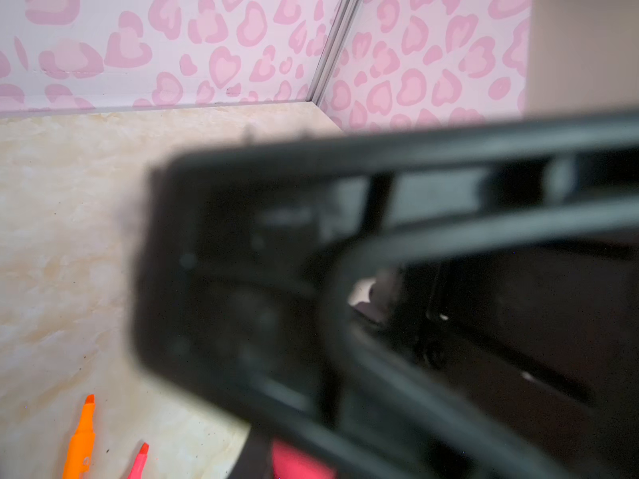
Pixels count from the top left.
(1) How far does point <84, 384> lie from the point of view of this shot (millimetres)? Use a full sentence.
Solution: The scene depth at point <84, 384> is 217 mm.
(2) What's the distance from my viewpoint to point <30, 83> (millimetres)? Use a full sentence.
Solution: The distance between the lens and point <30, 83> is 350 mm.
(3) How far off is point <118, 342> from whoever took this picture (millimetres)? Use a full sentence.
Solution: Measured from the camera, point <118, 342> is 243 mm away.
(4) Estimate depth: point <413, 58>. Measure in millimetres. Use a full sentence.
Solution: Measured from the camera, point <413, 58> is 607 mm away.
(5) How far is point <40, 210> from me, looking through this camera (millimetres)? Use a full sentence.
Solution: From the viewpoint of this photo, point <40, 210> is 280 mm away.
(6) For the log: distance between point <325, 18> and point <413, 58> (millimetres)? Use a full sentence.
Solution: The distance from point <325, 18> to point <413, 58> is 225 mm.
